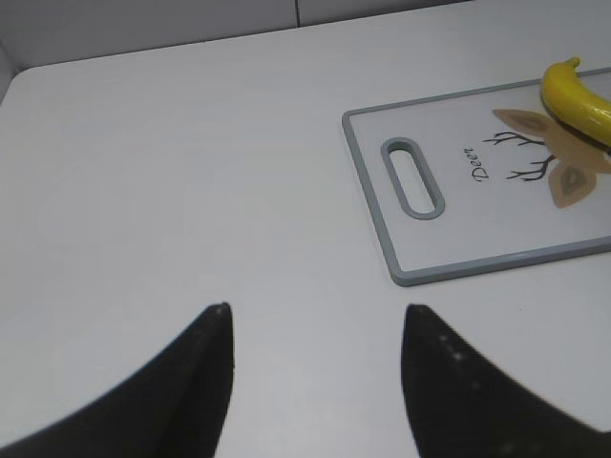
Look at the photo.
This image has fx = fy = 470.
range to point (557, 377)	33.1cm
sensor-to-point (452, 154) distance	46.9cm
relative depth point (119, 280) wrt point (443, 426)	32.4cm
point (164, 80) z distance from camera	60.3cm
